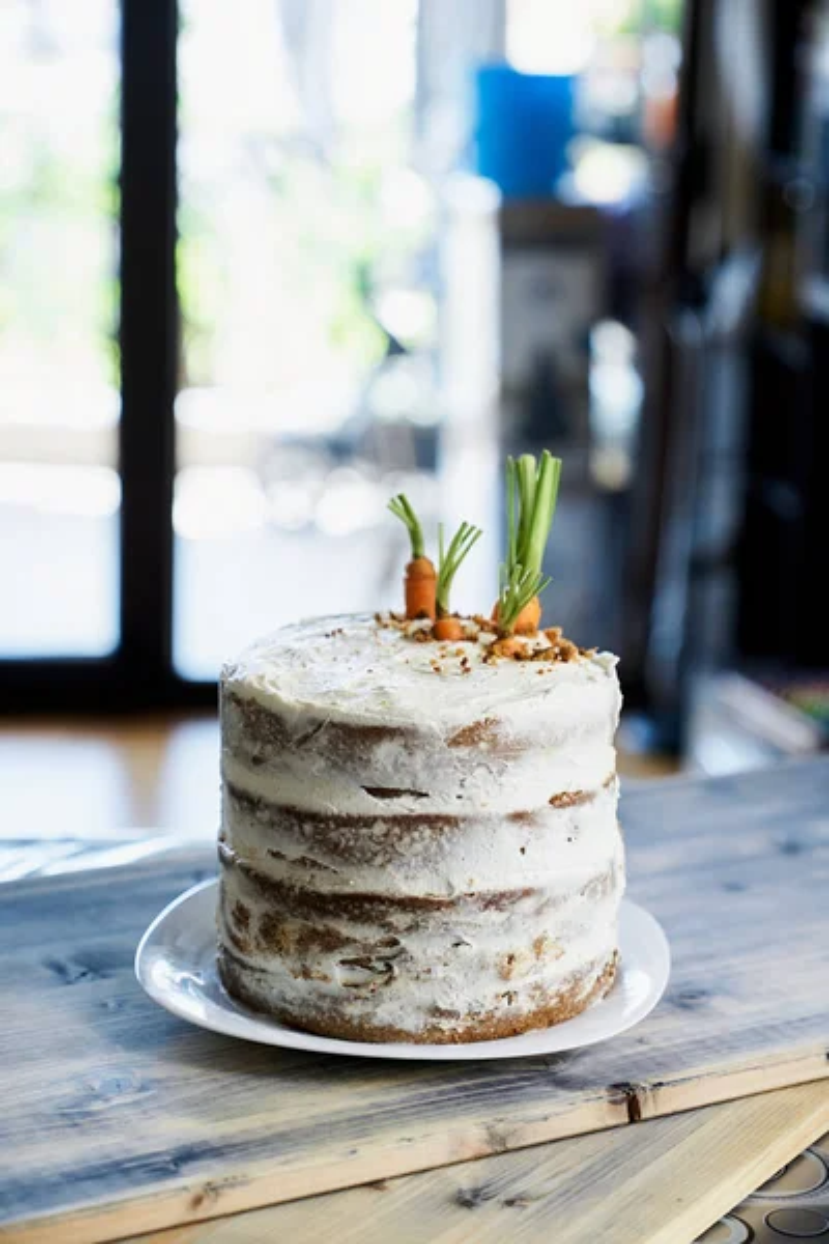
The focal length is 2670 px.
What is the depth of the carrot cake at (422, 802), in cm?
115.0
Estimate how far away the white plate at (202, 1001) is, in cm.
119.8
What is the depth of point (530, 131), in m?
4.11
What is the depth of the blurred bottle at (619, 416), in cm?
428.1
